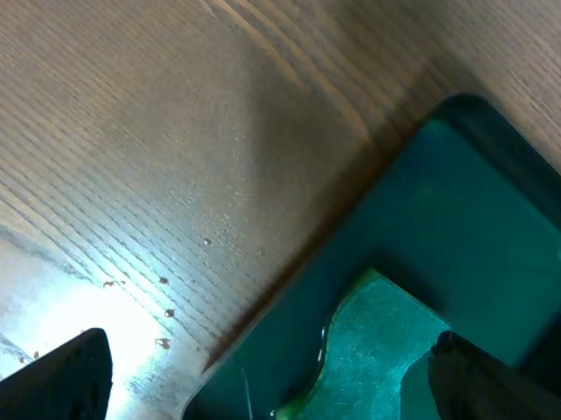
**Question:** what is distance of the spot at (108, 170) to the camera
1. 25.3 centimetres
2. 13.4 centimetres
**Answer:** 1. 25.3 centimetres

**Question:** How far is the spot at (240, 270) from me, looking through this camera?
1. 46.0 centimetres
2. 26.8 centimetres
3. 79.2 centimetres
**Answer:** 2. 26.8 centimetres

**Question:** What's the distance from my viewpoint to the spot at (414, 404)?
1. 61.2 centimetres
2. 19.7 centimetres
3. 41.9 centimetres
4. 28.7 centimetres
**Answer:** 4. 28.7 centimetres

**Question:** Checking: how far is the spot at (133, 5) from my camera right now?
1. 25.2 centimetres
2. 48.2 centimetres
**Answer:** 1. 25.2 centimetres

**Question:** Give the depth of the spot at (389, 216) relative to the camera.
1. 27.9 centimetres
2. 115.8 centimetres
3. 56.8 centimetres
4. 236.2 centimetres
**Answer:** 1. 27.9 centimetres

